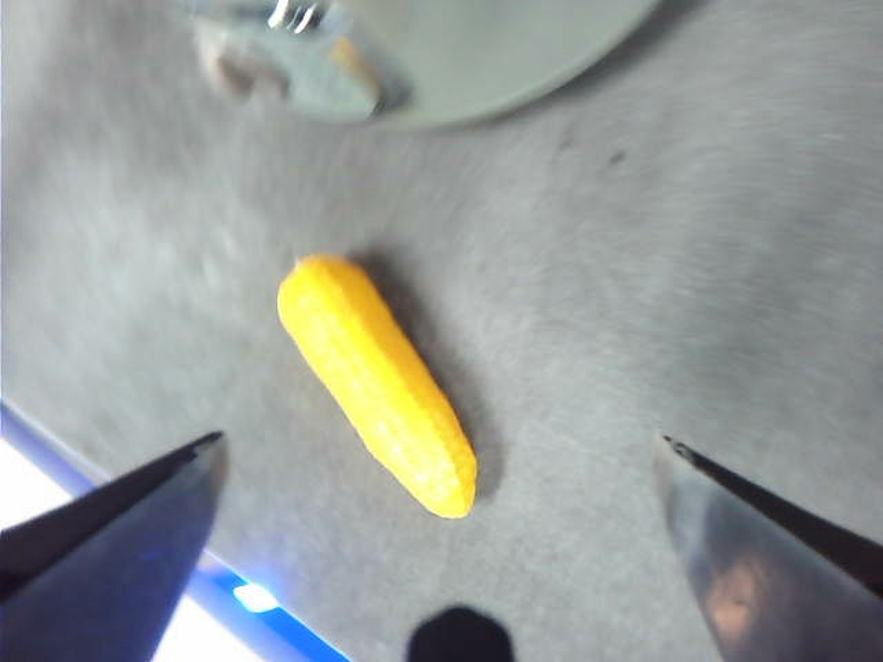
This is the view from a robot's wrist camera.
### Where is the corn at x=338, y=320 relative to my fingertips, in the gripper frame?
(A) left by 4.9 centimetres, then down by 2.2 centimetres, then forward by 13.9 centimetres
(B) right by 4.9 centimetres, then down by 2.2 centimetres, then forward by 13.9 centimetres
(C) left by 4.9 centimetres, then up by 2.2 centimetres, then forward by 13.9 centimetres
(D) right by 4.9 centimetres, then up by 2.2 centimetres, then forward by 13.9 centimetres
(A)

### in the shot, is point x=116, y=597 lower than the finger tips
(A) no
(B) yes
(B)

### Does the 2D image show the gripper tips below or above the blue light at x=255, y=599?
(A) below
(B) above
(B)

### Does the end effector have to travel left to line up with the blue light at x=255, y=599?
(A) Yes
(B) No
(A)

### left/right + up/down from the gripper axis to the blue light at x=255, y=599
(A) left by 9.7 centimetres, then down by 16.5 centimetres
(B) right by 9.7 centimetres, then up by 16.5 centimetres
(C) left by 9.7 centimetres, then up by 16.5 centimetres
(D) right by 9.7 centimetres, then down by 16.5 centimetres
(A)

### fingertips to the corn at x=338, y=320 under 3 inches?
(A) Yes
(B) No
(B)

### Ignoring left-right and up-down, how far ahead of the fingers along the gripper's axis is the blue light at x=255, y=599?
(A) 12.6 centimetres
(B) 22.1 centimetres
(A)

